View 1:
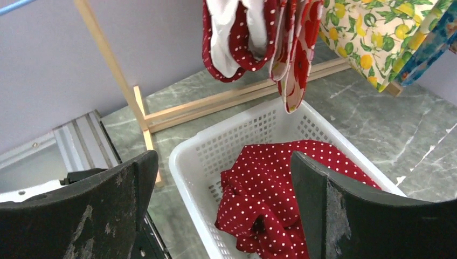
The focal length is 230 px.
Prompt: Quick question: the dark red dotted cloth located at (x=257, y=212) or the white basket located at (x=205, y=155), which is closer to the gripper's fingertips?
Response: the dark red dotted cloth

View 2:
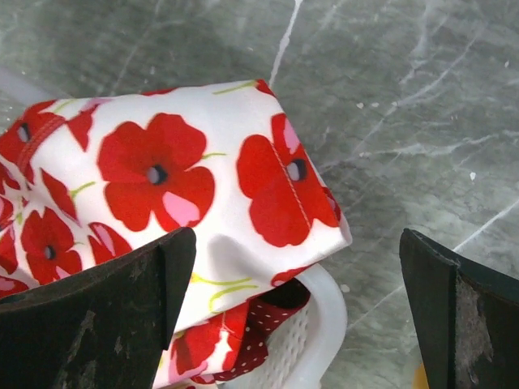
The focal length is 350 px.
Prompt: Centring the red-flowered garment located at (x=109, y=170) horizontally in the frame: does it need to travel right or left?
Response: right

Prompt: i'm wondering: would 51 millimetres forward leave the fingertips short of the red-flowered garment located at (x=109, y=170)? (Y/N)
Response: N

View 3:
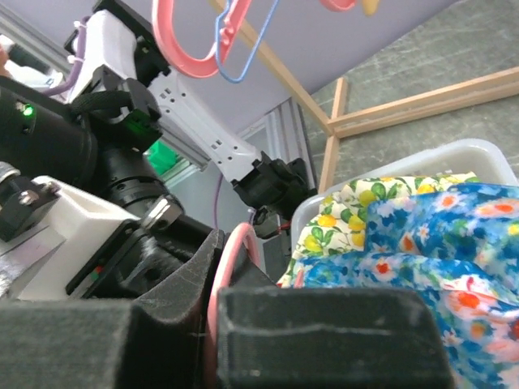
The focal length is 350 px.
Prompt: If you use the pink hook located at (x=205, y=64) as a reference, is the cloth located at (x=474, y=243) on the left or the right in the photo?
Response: right

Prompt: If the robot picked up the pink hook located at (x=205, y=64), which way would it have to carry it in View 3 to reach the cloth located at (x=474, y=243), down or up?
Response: down

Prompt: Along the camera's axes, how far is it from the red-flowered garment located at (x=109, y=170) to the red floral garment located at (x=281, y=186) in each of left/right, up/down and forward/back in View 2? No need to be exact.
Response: 87 millimetres right / 8 millimetres down / 15 millimetres back

